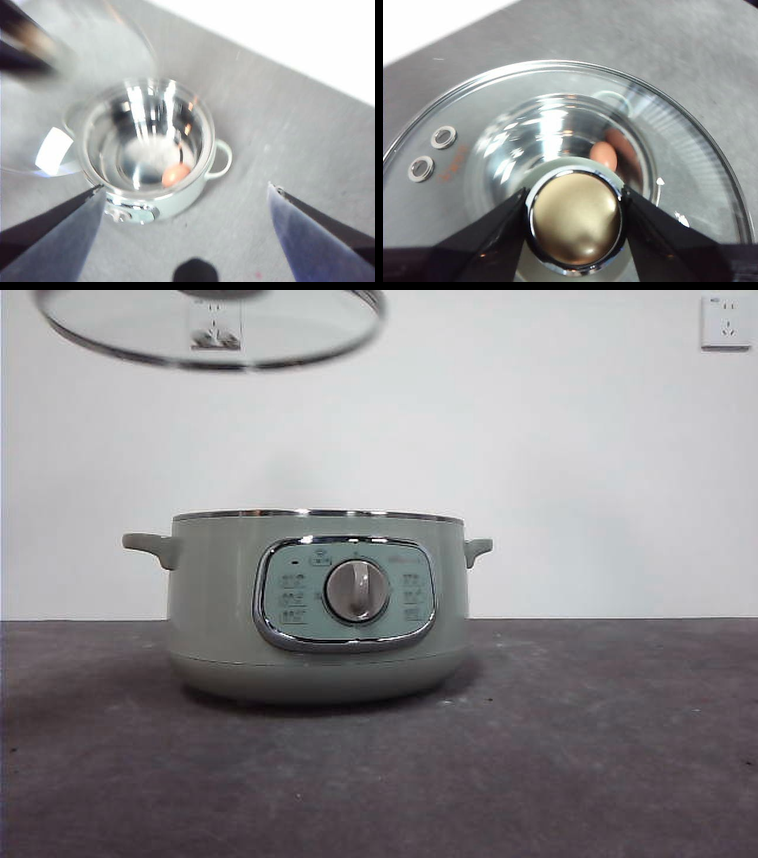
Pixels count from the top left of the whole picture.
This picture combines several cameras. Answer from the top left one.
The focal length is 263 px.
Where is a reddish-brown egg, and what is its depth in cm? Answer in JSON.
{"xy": [175, 174], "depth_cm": 46.6}
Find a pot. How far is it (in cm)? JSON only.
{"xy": [182, 203], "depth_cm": 46.5}
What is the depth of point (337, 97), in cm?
69.3
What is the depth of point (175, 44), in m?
0.749
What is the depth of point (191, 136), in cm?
52.1
